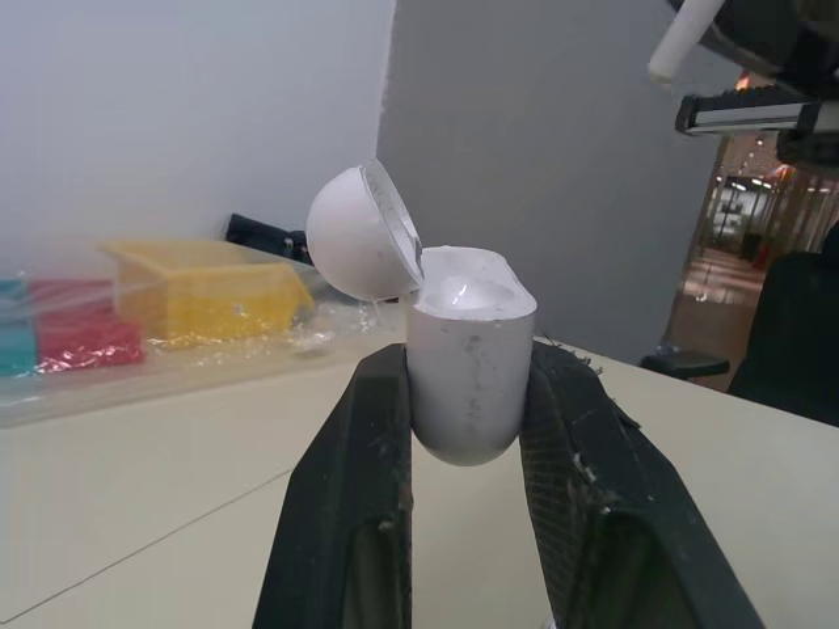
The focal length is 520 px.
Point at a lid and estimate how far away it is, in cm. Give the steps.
Location: (365, 249)
Opposite edges: (333, 178), (389, 298)
Span in the image = √((389 - 333)² + (298 - 178)²) = 132 px
True span ≈ 2.1 cm
Depth = focal length × true span / span in the image = 520 × 2.1 / 132 = 8.3 cm
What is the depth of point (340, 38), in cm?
82.8
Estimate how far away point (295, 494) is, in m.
0.064
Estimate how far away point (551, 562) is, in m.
0.072
